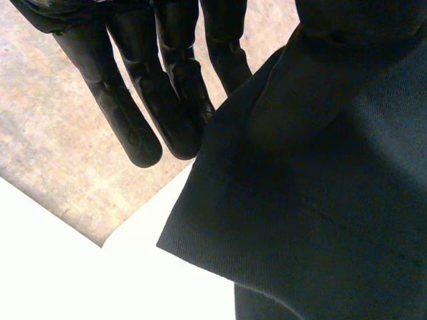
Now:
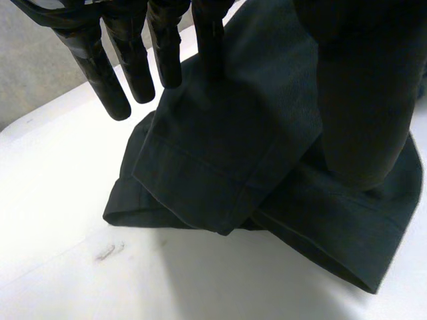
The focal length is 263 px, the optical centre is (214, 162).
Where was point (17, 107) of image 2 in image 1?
[111, 224]
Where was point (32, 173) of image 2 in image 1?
[143, 296]
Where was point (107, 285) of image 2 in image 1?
out of view
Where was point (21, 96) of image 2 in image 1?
[112, 214]
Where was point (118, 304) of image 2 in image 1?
out of view
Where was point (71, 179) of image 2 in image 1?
[179, 301]
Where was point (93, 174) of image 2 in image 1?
[198, 296]
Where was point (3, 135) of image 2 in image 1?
[105, 252]
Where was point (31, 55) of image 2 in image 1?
[118, 181]
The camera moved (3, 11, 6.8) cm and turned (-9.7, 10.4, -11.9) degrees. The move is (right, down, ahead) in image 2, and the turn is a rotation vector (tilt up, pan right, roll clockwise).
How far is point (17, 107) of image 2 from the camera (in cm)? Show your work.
In image 1: (111, 224)
Lens distortion: small
Corrected for the turn = (111, 224) rotated by (9.7, -10.4, 11.9) degrees = (47, 153)
Shift in y = 153 − 107 = 46 px
Pixels from centre = 153 − 162 = -9 px
Depth = (focal length × move down − pixels from centre × move ahead) ÷ shift = (263 × 11 − (-9) × 6.8) ÷ 46 = (2893 − (-61.2)) ÷ 46 = 2954.2 ÷ 46 = 64.2 cm
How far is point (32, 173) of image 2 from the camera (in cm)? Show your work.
In image 1: (143, 296)
Lens distortion: small
Corrected for the turn = (143, 296) rotated by (9.7, -10.4, 11.9) degrees = (73, 230)
Shift in y = 230 − 173 = 57 px
Pixels from centre = 230 − 162 = 68 px
Depth = (focal length × move down − pixels from centre × move ahead) ÷ shift = (263 × 11 − 68 × 6.8) ÷ 57 = (2893 − 462.4) ÷ 57 = 2430.6 ÷ 57 = 42.6 cm
